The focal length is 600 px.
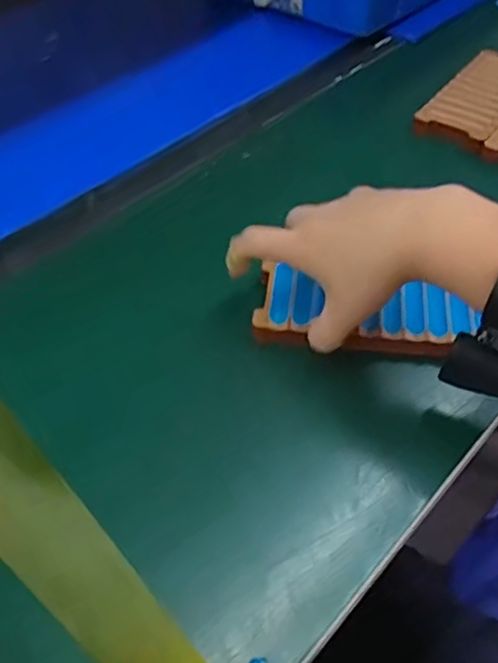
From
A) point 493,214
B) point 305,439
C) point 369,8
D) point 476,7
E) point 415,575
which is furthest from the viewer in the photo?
point 476,7

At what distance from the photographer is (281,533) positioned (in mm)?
410

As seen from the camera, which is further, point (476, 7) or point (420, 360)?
point (476, 7)

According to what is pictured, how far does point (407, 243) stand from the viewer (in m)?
0.32

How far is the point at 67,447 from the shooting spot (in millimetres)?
398

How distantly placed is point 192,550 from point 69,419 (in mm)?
123

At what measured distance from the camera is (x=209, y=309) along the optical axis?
0.45 metres

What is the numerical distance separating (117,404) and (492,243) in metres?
0.27

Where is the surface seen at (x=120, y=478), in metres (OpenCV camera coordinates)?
(-0.089, 0.103, 0.407)

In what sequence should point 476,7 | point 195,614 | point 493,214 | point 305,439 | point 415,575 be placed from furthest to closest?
point 476,7, point 415,575, point 305,439, point 195,614, point 493,214

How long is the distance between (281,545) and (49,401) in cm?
18.9

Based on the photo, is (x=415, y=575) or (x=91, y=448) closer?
(x=91, y=448)

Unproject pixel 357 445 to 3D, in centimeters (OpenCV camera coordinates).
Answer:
(7.9, 8.5, 42.5)

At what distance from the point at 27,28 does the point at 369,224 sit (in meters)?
0.61

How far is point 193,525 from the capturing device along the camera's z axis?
40.9 cm

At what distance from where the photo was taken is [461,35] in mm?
712

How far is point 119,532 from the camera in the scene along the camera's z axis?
39.5 cm

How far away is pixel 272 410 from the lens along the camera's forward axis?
0.43 m

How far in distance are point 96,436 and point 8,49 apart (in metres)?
0.53

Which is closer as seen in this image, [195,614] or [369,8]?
[195,614]

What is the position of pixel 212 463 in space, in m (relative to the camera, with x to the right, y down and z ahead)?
(-0.027, 0.097, 0.423)

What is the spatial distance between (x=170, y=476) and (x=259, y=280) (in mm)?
156

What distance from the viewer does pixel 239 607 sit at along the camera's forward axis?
0.39 metres
